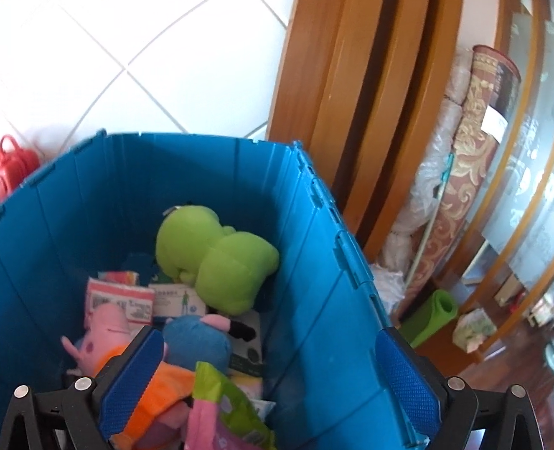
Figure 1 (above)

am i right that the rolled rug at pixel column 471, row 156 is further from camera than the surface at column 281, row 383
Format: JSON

{"estimate": true}

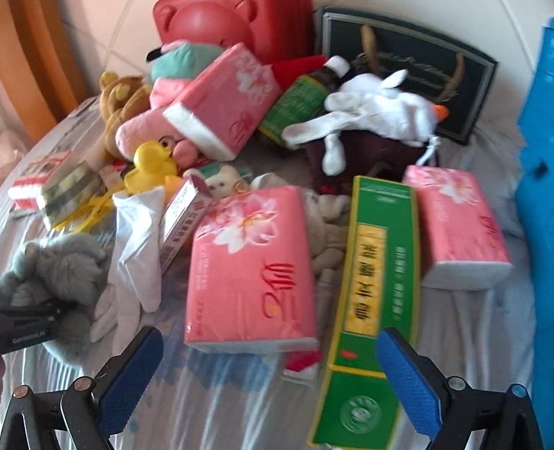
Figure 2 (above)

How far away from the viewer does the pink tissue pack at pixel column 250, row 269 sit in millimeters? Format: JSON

{"estimate_mm": 160}

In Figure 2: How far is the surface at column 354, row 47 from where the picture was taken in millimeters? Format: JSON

{"estimate_mm": 298}

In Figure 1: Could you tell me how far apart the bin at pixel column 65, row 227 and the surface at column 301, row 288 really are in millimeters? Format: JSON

{"estimate_mm": 349}

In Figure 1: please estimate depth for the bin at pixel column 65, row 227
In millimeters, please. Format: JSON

{"estimate_mm": 289}

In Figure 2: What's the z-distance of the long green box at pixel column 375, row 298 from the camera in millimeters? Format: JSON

{"estimate_mm": 150}

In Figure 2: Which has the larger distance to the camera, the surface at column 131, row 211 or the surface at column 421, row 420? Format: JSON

{"estimate": "surface at column 131, row 211"}

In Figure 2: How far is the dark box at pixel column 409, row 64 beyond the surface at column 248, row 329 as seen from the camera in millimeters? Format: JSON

{"estimate_mm": 145}

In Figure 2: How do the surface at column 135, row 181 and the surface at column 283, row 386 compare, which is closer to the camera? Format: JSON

{"estimate": "surface at column 283, row 386"}

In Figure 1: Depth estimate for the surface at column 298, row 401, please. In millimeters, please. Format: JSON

{"estimate_mm": 212}

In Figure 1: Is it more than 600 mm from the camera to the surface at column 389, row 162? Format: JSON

{"estimate": true}

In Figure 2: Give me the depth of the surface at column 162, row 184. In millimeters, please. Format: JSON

{"estimate_mm": 233}

